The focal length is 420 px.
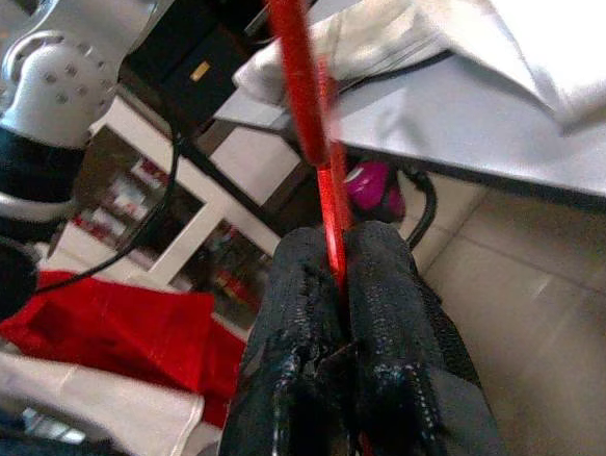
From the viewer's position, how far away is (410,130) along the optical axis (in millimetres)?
296

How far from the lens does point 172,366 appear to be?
0.643m

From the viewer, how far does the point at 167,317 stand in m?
0.646

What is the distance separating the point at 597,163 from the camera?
0.597 ft

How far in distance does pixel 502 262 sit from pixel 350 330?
100.1 cm

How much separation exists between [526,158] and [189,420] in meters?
0.650

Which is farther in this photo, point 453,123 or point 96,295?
point 96,295

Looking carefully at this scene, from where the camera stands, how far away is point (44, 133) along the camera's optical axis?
244mm

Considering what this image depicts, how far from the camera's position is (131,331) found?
0.609 m

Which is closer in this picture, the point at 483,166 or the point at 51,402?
the point at 483,166

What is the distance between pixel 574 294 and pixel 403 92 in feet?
2.388

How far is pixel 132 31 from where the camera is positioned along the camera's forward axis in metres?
0.239

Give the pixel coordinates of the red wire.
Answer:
(298,95)

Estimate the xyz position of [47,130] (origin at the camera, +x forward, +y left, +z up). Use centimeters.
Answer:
(24.3, 14.8, 5.6)

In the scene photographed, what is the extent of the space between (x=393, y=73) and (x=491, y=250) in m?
0.762

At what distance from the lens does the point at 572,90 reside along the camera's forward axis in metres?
0.185

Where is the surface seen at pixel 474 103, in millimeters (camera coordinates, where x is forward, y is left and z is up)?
(268, -112, 81)

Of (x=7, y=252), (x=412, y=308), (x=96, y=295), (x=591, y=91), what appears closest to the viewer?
(x=412, y=308)
